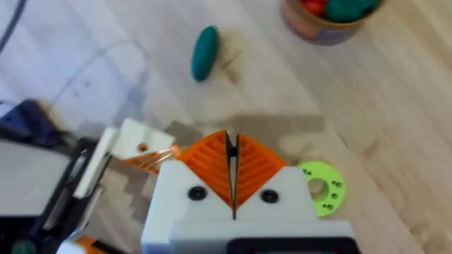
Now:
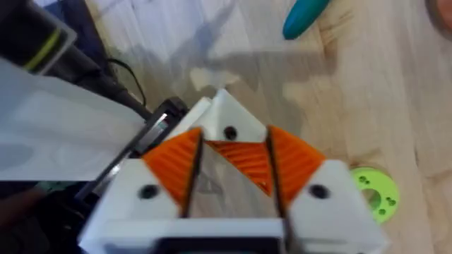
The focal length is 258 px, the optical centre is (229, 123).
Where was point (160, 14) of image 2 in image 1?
[97, 92]
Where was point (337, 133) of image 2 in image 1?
[269, 141]
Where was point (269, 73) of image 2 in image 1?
[196, 110]
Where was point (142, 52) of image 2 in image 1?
[91, 126]
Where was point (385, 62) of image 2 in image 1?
[283, 73]
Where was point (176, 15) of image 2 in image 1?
[110, 89]
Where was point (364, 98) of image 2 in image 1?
[278, 105]
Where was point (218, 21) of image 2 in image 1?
[143, 83]
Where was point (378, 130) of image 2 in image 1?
[300, 127]
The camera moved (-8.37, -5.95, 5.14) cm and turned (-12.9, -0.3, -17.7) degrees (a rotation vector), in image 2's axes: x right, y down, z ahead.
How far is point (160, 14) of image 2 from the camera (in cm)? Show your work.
In image 1: (97, 92)
Lens distortion: small
Without the rotation = (97, 92) rotated by (12.9, 0.3, 17.7) degrees = (115, -11)
Disparity in x = 115 - 160 = -45 px
Pixels from centre = 115 - 229 = -114 px
Depth = (focal length × move right - pixels from centre × move ahead) / disparity = (258 × (-8.37) - (-114) × 5.14) / (-45) = (-2159.46 - (-585.96)) / (-45) = -1573.5 / (-45) = 35.0 cm
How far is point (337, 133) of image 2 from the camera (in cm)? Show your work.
In image 1: (269, 141)
Lens distortion: small
Without the rotation = (269, 141) rotated by (12.9, 0.3, 17.7) degrees = (272, 95)
Disparity in x = 272 - 337 = -65 px
Pixels from centre = 272 - 229 = 43 px
Depth = (focal length × move right - pixels from centre × move ahead) / disparity = (258 × (-8.37) - 43 × 5.14) / (-65) = (-2159.46 - 221.02) / (-65) = -2380.48 / (-65) = 36.6 cm
